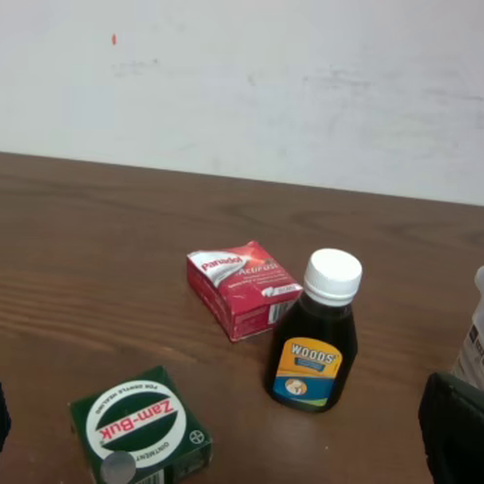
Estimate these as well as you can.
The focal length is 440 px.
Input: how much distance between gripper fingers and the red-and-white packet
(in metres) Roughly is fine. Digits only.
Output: 0.25
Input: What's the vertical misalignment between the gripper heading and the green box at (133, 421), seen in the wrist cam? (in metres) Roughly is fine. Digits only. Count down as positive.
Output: 0.13
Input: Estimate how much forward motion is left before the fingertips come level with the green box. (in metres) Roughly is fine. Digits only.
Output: 0.11
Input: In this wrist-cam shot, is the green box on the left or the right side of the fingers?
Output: left
